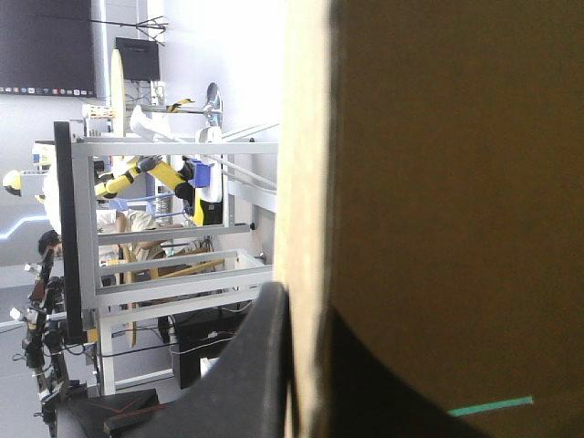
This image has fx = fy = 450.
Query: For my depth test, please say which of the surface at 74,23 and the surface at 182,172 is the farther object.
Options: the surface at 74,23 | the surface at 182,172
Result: the surface at 74,23
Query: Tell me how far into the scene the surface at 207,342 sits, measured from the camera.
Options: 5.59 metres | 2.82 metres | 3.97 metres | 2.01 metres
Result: 2.82 metres
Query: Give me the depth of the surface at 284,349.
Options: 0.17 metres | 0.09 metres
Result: 0.09 metres
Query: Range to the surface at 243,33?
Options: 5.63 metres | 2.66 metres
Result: 2.66 metres
